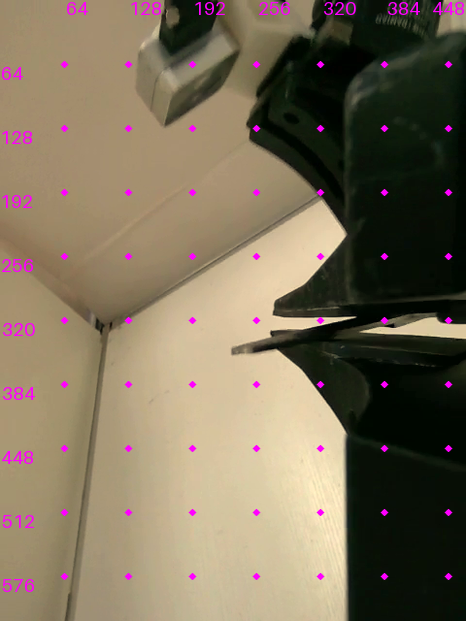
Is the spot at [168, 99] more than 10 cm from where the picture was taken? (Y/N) Y.
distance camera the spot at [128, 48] Roughly 61.6 cm from the viewpoint.
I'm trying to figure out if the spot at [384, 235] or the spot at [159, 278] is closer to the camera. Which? That's the spot at [384, 235].
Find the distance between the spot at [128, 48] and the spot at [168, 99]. I get 58.9 cm.
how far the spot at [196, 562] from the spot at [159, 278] It comes to 60.7 cm.
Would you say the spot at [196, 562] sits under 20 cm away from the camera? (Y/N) N.
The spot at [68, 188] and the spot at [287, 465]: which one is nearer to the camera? The spot at [287, 465] is closer to the camera.
